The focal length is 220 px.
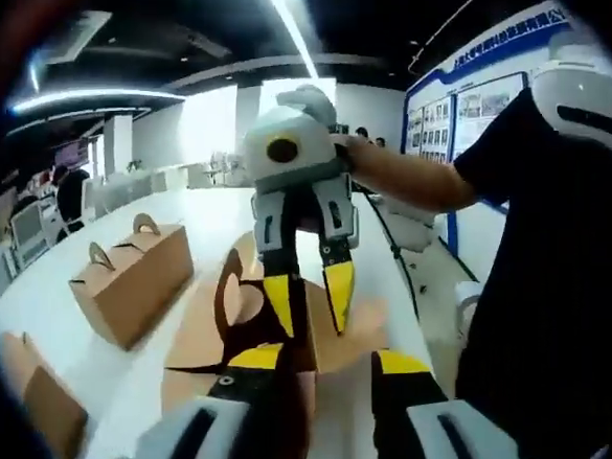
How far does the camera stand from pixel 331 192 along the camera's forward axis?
0.170m

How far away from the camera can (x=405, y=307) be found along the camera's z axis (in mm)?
207

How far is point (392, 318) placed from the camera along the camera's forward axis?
20.3 centimetres

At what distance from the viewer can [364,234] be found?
0.423 metres
